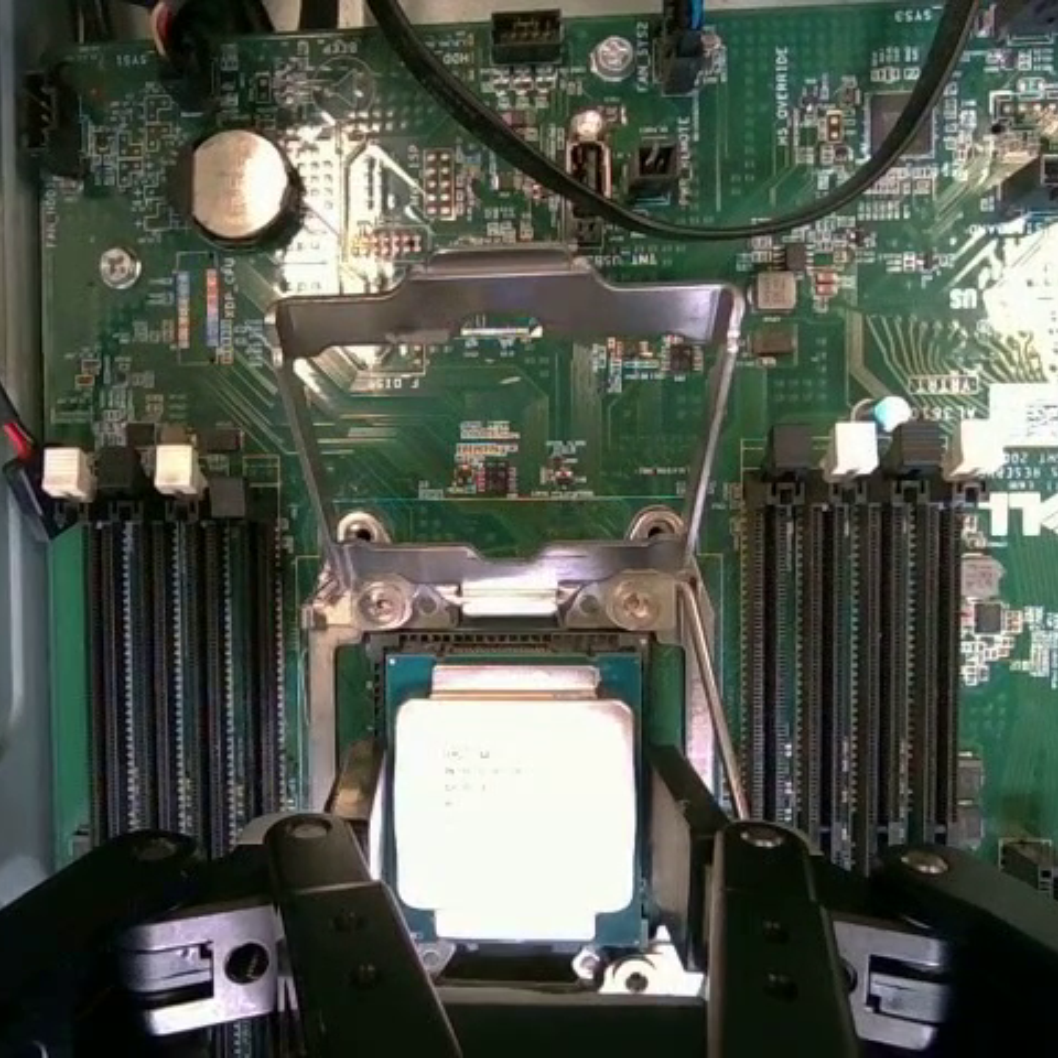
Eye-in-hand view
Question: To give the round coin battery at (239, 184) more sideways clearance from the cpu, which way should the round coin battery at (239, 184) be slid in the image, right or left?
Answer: left

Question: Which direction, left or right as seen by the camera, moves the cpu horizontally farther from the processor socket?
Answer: right

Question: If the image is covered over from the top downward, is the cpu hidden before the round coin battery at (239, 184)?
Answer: no

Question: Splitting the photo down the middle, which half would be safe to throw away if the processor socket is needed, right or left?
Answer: right

